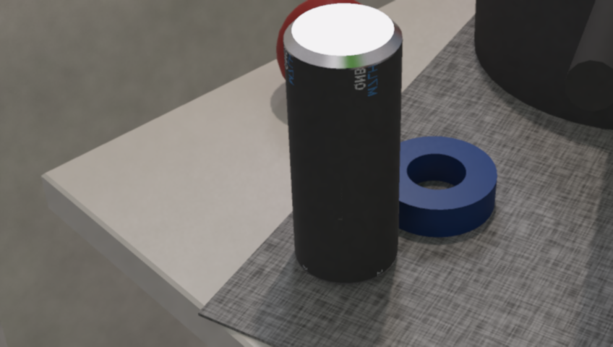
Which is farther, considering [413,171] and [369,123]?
[413,171]

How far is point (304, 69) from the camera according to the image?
47.2cm

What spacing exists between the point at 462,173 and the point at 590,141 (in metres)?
0.09

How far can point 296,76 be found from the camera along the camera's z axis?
0.48 meters

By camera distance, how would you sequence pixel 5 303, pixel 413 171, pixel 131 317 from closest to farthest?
pixel 413 171
pixel 5 303
pixel 131 317

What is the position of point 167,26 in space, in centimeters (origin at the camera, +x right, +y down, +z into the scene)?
(-10.1, -10.7, 79.3)

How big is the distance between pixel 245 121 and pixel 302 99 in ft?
0.61

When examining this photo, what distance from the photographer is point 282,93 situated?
27.20 inches

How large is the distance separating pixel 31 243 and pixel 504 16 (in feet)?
1.25

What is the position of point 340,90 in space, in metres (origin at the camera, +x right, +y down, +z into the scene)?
(0.015, -0.036, 0.471)

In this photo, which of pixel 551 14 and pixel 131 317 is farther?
pixel 131 317

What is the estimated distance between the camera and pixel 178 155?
2.106ft

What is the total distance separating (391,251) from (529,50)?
17.5 centimetres

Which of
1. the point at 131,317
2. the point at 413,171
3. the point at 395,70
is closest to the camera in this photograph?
the point at 395,70

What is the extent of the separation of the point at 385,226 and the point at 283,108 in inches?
6.72

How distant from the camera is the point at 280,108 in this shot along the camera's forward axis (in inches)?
26.69

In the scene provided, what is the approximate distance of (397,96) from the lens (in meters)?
0.49

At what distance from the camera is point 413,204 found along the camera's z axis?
0.56 meters

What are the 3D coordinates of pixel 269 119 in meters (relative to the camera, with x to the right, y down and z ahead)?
(-0.023, -0.033, 0.668)

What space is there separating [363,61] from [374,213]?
0.09 m

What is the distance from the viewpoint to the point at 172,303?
567 millimetres

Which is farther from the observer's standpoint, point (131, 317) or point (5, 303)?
point (131, 317)

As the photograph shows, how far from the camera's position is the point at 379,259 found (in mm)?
538
